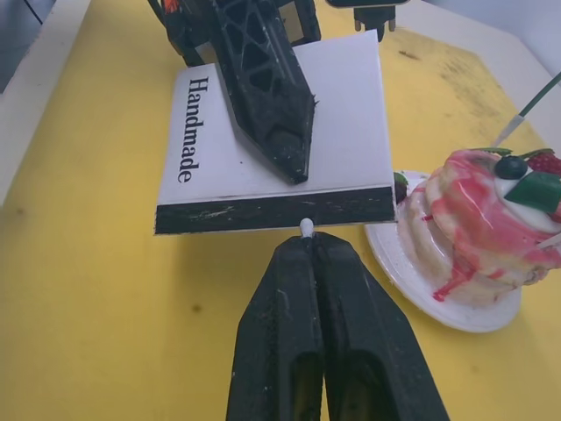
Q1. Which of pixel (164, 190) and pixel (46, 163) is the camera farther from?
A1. It would be pixel (46, 163).

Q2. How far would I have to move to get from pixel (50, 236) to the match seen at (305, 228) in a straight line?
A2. ~12.8 cm

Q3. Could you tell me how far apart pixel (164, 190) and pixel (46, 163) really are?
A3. My estimate is 10.2 cm.

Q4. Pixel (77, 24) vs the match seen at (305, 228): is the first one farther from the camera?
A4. Yes.

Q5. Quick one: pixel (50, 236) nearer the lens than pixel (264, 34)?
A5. No.

